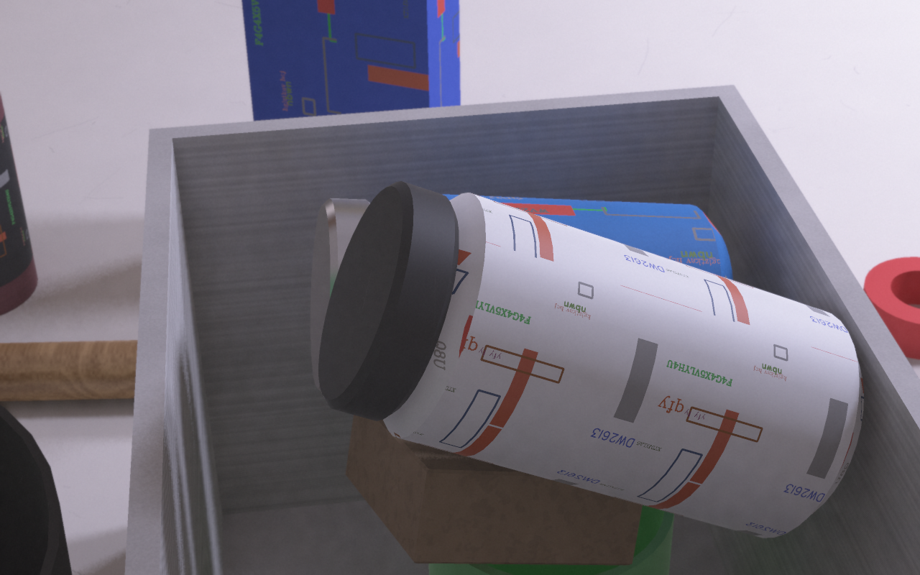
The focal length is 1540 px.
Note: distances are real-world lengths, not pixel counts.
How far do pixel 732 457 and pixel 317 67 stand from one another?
1.178 ft

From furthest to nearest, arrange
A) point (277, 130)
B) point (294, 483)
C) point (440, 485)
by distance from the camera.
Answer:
point (294, 483), point (277, 130), point (440, 485)

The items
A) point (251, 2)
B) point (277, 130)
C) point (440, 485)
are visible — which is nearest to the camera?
point (440, 485)

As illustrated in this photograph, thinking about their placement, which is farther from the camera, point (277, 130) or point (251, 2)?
point (251, 2)

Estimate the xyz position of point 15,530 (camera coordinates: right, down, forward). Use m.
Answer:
(-0.146, 0.080, 0.506)

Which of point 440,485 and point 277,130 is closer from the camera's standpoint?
point 440,485

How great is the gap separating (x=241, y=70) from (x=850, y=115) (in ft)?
1.175

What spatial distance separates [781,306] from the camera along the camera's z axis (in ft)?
1.344

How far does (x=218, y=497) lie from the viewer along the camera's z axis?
23.20 inches

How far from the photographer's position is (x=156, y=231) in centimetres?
45.9

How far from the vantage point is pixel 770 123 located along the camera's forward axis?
0.864 meters

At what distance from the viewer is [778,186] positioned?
47.7cm

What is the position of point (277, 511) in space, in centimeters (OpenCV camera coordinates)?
(-7.1, 8.7, 60.2)

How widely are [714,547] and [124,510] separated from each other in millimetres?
230

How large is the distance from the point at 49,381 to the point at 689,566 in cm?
27.7

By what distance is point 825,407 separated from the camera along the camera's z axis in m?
0.396

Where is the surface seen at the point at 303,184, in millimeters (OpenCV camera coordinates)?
(-53, -35, 523)

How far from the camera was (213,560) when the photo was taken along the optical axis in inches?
20.77

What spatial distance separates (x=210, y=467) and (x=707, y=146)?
0.689ft

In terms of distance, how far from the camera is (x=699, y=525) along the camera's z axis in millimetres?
593

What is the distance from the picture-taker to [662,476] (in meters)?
0.393

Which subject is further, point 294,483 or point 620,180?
point 294,483

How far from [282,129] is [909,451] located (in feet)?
0.757
